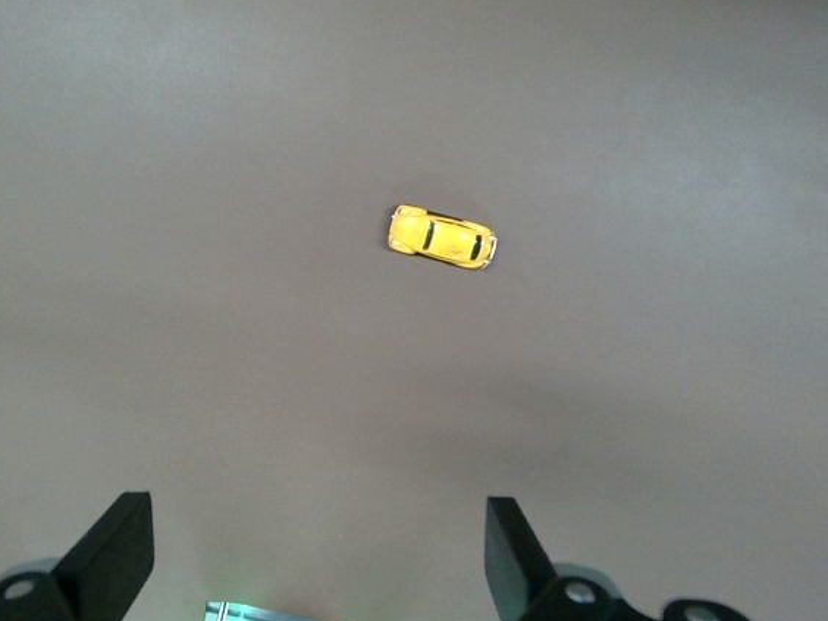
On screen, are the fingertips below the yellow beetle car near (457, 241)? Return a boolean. True.
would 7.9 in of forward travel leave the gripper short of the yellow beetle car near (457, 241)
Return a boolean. True
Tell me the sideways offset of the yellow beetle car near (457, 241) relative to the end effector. Right: 10.9 cm.
